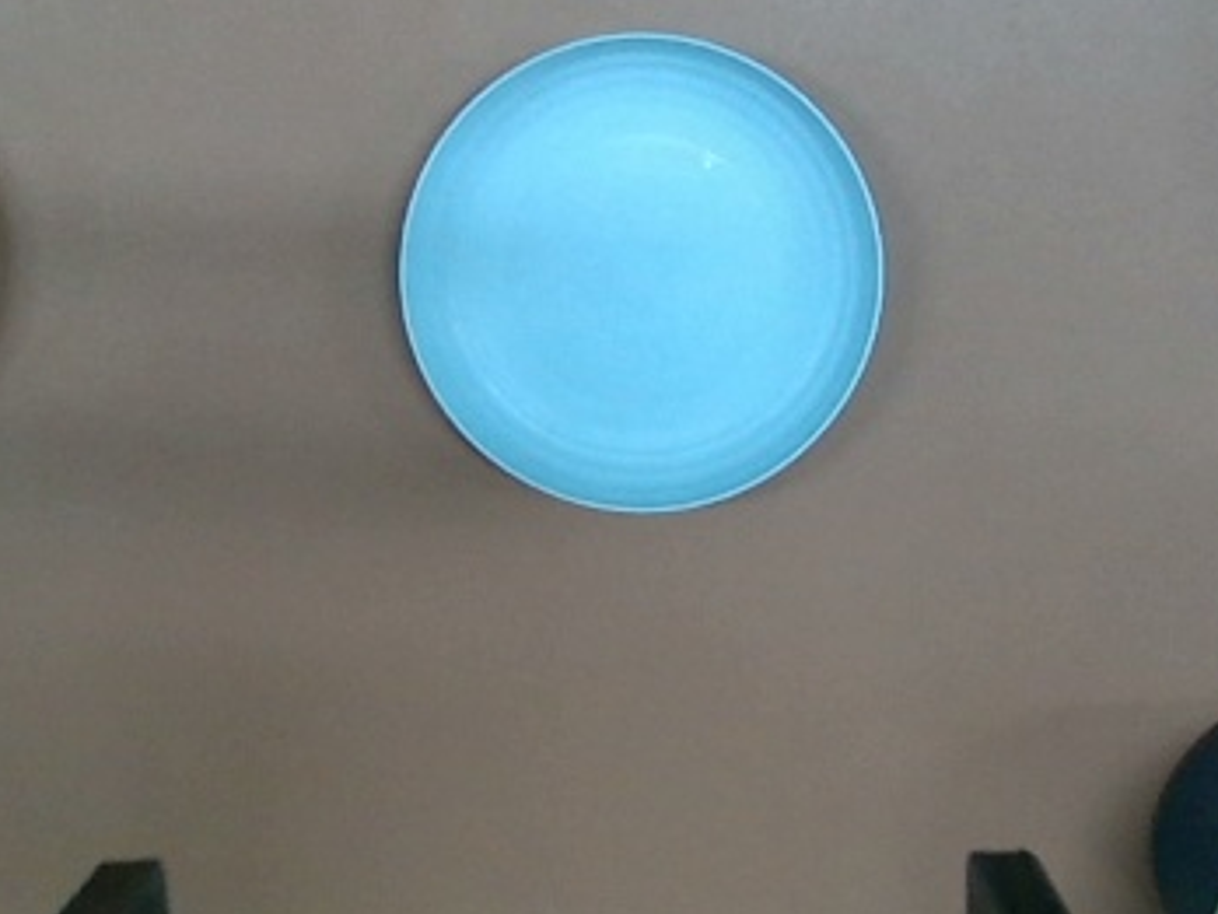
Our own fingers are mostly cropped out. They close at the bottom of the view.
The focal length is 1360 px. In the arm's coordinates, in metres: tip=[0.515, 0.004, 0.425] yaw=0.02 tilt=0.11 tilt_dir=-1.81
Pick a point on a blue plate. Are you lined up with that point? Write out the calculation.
Blue plate: pixel (642, 232)
Going straight down, the gripper lands at: (655, 298)
Offset right in the image ≈ -0.005 m
Offset up in the image ≈ 0.027 m
Image right, in the arm's axes = (cos(yaw), sin(yaw)) = (cos(0.02), sin(0.02)) = (1.000, 0.020)
Image up, in the arm's axes = (-sin(yaw), cos(yaw)) = (-0.020, 1.000)
Move = offset right × image right + offset up × image up = -0.005 × (1.000, 0.020) + 0.027 × (-0.020, 1.000) = (-0.006, 0.027) m
Target = tip + move = (0.515, 0.004) + (-0.006, 0.027) = (0.509, 0.031) m
Length of the move = √((-0.006)² + 0.027²) = 0.028 m
Lined up (within 0.02 m)? 0.028 ≥ 0.02, so no
